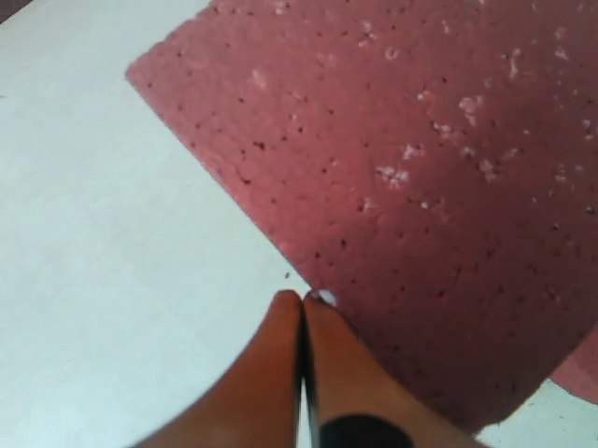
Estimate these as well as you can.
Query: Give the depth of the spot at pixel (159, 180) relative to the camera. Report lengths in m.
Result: 0.25 metres from the camera.
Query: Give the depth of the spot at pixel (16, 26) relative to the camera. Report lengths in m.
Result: 0.26 metres from the camera.
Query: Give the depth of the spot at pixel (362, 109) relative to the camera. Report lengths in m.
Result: 0.11 metres from the camera.
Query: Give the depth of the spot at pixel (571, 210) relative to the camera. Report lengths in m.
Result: 0.10 metres from the camera.
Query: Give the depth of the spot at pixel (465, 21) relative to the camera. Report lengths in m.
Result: 0.11 metres from the camera.
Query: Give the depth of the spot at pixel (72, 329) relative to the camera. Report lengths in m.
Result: 0.24 metres from the camera.
